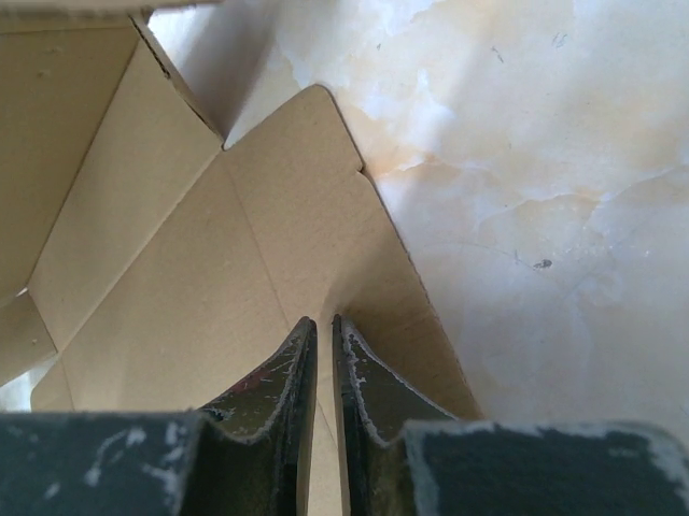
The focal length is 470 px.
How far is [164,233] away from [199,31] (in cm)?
9.3

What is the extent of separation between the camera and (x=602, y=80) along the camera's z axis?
0.101 meters

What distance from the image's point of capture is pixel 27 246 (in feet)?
0.923

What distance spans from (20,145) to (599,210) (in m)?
0.214

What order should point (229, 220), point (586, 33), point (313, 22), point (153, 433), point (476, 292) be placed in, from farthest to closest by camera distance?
point (229, 220)
point (313, 22)
point (476, 292)
point (586, 33)
point (153, 433)

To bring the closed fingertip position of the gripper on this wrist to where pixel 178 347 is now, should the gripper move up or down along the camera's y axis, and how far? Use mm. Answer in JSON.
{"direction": "down", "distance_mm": 23}

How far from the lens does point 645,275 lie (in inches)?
3.86

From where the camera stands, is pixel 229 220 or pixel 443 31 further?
pixel 229 220

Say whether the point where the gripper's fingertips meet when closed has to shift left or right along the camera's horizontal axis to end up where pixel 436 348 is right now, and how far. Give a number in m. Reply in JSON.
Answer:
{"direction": "right", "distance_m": 0.032}

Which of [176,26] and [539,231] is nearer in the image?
[539,231]

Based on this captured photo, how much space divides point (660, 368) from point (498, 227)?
0.151ft

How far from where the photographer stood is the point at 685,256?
9.3 cm

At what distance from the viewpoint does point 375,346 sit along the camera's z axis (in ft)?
0.480

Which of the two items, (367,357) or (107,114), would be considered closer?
(367,357)

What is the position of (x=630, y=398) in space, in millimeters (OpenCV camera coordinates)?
(62, 31, 101)

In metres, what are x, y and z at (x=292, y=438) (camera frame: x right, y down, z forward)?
(-0.010, 0.033, 0.084)

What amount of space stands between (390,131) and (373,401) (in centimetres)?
8.4

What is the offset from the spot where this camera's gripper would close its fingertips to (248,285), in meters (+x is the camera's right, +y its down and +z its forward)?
(-0.033, -0.010, 0.038)

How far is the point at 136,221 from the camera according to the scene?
0.239 m

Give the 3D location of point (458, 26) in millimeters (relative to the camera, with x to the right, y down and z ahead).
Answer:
(30, -60, 122)

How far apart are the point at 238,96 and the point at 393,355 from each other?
11.7 centimetres

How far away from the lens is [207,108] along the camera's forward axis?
0.647ft

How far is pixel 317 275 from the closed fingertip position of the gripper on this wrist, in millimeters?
20

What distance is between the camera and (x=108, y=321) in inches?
11.18

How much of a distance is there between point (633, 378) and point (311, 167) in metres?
0.110

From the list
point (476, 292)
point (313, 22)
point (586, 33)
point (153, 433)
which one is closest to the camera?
point (153, 433)

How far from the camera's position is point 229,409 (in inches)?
3.05
